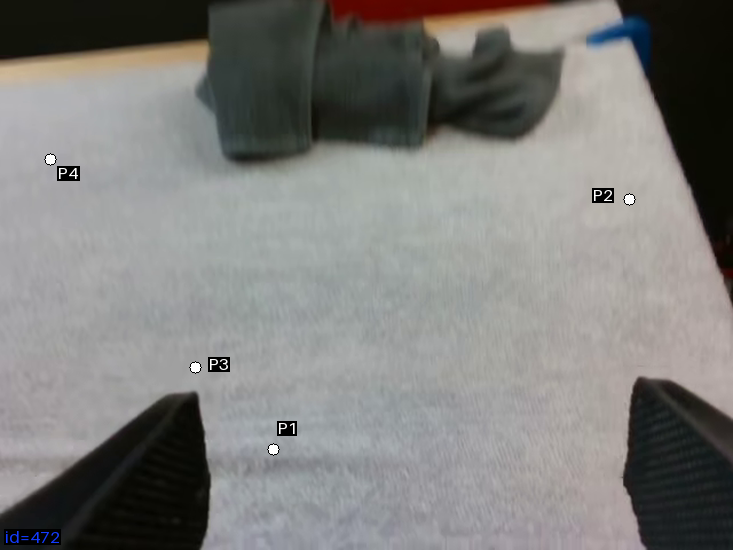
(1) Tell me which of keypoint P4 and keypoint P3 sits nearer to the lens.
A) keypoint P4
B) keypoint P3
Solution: B)
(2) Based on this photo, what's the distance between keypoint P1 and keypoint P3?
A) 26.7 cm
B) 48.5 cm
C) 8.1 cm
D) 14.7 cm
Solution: C)
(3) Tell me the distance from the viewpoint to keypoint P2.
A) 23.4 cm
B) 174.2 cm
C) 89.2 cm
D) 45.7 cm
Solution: D)
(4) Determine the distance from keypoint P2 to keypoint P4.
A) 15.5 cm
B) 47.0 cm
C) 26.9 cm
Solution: B)
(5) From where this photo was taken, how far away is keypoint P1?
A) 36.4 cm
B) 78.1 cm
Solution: A)
